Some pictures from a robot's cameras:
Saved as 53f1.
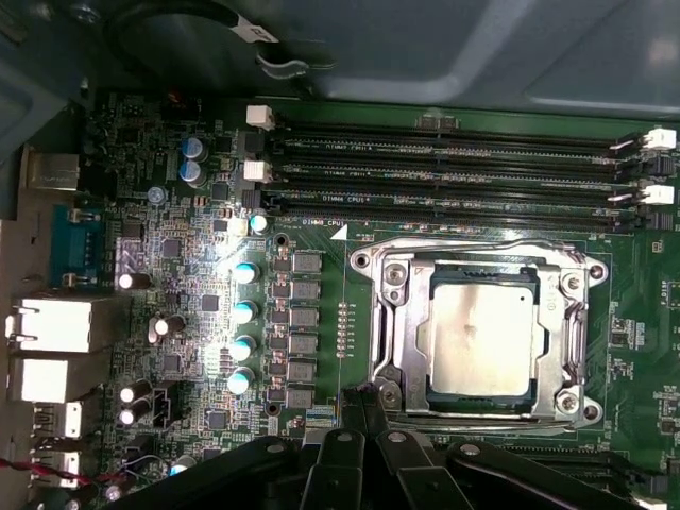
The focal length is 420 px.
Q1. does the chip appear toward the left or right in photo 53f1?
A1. left

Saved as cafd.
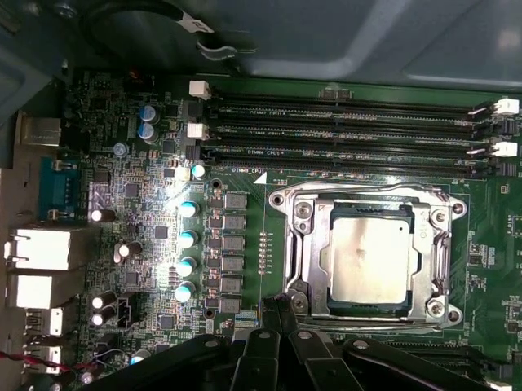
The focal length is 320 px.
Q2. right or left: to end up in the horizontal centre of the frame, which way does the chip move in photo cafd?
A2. right

